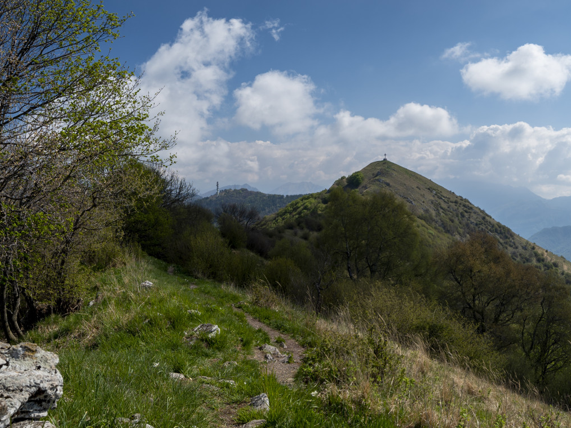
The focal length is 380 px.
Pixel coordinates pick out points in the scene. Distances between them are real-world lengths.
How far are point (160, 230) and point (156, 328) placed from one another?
22861 mm

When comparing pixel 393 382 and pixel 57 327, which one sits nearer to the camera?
pixel 393 382

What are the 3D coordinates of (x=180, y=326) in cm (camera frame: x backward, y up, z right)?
(-894, -242, -205)

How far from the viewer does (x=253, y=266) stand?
24.5 meters

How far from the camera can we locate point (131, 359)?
20.8 feet

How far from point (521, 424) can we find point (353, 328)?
4487mm

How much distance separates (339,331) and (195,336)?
3034 mm

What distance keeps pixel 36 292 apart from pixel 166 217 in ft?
69.2

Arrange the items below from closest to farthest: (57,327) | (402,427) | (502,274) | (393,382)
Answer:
(402,427) → (393,382) → (57,327) → (502,274)

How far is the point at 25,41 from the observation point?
933cm

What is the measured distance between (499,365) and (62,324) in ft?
59.9

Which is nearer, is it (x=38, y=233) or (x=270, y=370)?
(x=270, y=370)

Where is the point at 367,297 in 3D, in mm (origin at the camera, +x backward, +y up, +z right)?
(-18650, -4200, 4254)

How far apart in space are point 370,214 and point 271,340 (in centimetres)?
2486

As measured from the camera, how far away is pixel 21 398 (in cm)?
353

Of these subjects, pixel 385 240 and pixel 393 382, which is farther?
pixel 385 240

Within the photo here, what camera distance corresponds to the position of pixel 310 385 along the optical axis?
595cm

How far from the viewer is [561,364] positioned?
83.4 feet

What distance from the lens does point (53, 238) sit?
29.9 feet

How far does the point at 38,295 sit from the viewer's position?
1110 centimetres

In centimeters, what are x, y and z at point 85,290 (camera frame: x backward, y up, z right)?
(-1193, -208, -506)

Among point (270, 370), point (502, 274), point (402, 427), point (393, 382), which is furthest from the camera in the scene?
point (502, 274)

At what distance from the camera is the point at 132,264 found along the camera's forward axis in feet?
63.2
